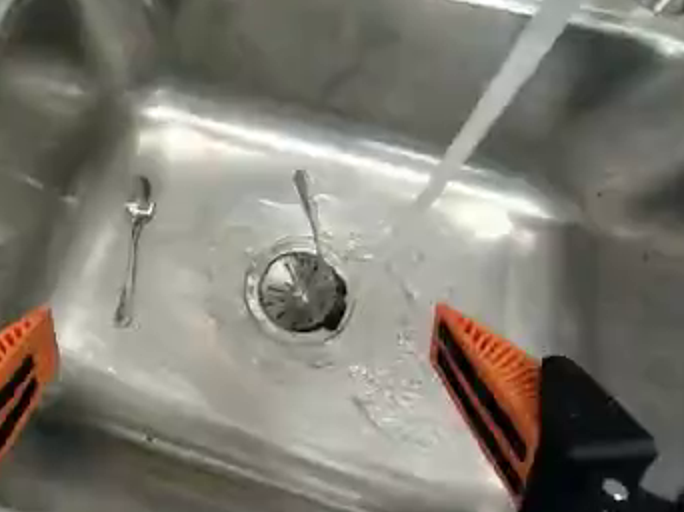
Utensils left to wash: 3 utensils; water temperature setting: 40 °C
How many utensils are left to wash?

3 utensils

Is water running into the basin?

Yes, a stream of water is pouring into the basin.

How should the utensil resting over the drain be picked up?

Grip it by the end that sticks up away from the drain and lift it gently.

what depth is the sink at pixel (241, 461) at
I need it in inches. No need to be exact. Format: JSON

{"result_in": 17}

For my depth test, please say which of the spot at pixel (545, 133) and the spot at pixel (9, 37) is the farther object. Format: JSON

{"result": "spot at pixel (545, 133)"}

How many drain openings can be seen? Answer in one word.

One

